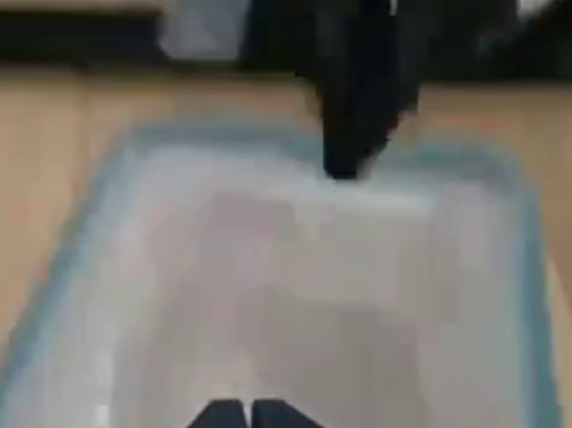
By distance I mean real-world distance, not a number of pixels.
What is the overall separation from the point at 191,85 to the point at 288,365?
20.1cm

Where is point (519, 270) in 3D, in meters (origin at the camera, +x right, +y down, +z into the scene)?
(0.104, 0.027, 0.394)

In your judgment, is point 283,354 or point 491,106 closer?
point 283,354

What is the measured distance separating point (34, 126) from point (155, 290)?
0.137 meters

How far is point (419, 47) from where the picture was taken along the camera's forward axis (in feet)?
0.867

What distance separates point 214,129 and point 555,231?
0.585 feet

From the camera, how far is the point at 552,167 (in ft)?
1.487

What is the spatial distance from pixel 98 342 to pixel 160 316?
2.9cm

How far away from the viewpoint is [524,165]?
453 millimetres

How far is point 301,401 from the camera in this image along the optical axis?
32.5 centimetres

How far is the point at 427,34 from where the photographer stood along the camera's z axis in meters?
0.264

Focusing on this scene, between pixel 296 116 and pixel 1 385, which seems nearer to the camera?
pixel 1 385

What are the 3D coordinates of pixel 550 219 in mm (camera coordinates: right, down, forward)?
(126, 4, 423)

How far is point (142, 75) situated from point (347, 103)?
246mm

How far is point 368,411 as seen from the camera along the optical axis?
324 millimetres

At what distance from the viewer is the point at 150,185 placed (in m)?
0.411

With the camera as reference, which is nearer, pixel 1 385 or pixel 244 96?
pixel 1 385

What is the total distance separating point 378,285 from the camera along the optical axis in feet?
1.233

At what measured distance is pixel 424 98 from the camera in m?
0.490

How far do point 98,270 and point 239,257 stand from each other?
6.4cm

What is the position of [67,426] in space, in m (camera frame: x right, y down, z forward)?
(-0.083, 0.081, 0.303)
